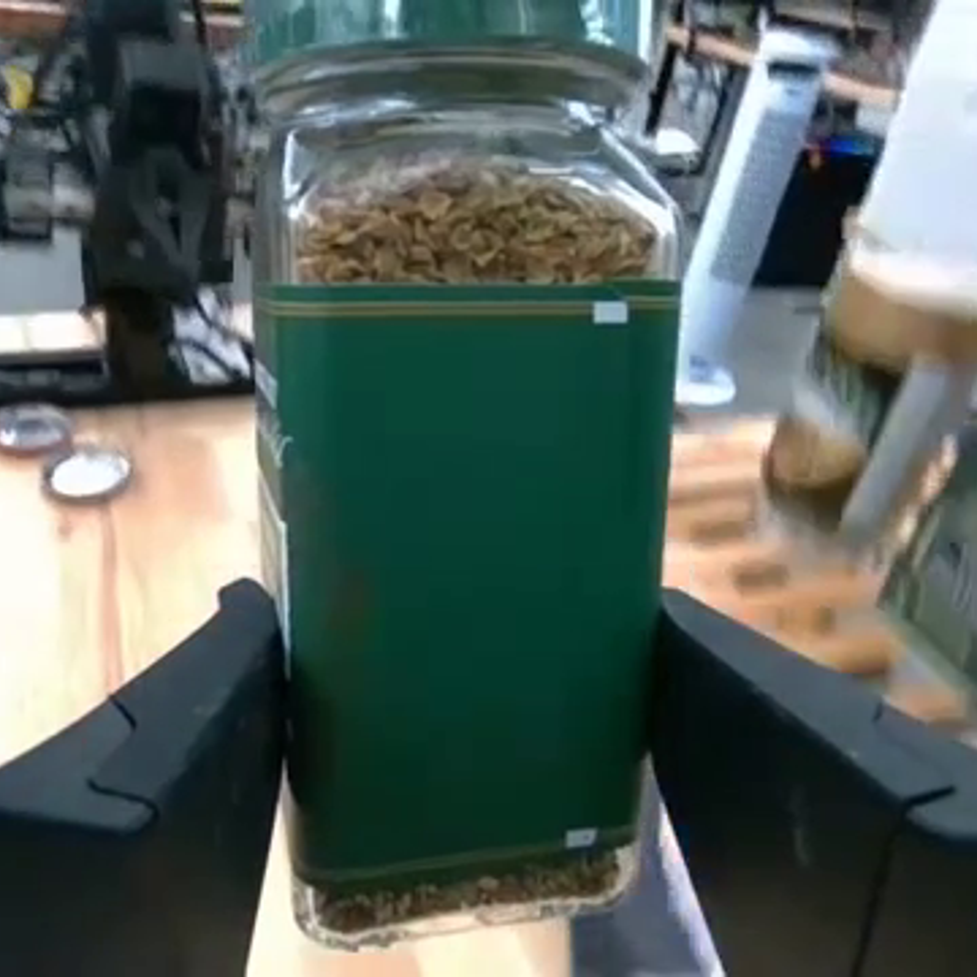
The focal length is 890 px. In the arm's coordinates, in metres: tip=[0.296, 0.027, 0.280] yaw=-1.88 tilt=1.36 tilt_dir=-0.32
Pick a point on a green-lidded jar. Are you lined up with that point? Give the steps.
Green-lidded jar: at (468, 245)
Going straight down, the gripper lands at: (465, 634)
Gap right in the image ≈ -0.005 m
Gap up in the image ≈ 0.003 m
Image right, in the arm's axes = (cos(yaw), sin(yaw)) = (cos(-1.88), sin(-1.88)) = (-0.304, -0.953)
Image up, in the arm's axes = (-sin(yaw), cos(yaw)) = (0.953, -0.304)
Move = gap right × image right + gap up × image up = -0.005 × (-0.304, -0.953) + 0.003 × (0.953, -0.304) = (0.004, 0.004) m
Goal = tip + move = (0.296, 0.027) + (0.004, 0.004) = (0.300, 0.031) m
Distance to move = √(0.004² + 0.004²) = 0.006 m
Lined up (within 0.02 m)? 0.006 < 0.02, so yes
